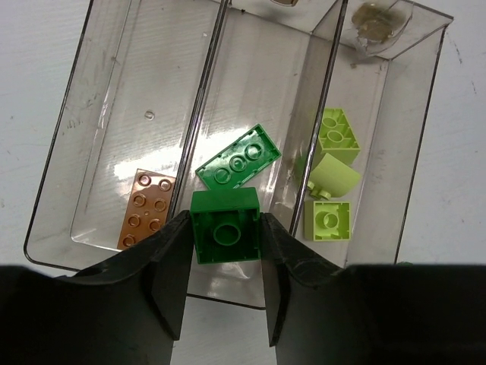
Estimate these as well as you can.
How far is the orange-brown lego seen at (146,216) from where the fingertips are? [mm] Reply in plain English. Close to 102 mm.
